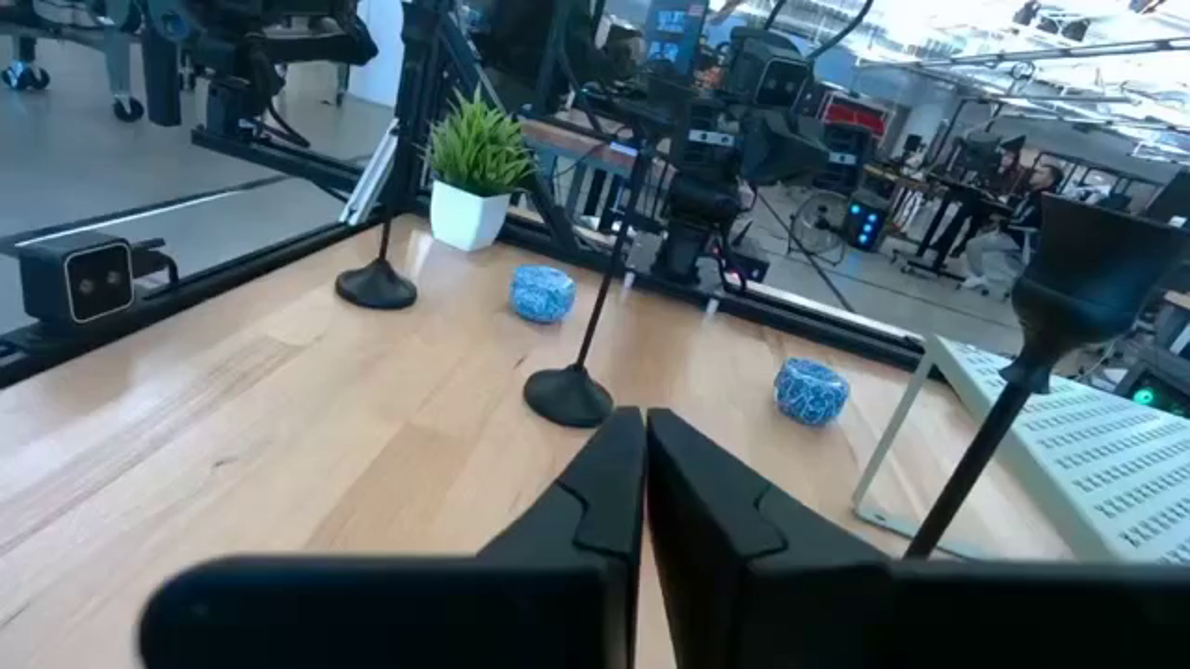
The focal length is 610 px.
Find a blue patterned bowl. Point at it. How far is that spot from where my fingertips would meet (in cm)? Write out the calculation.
Where the fingertips would meet: at (651, 433), depth ≈ 10.9 cm
Blue patterned bowl: at (811, 391), depth ≈ 51.8 cm
Ahead = object depth − fingertip depth = 51.8 − 10.9 = 40.9 cm
Right of the fingertips ≈ 17.8 cm
Down from the fingertips ≈ 3.4 cm
Total distance = √(ahead² + right² + down²) = √(40.9² + 17.8² + 3.4²) = 44.7 cm
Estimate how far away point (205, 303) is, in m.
0.438
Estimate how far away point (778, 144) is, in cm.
53.0
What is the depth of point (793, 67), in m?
0.555
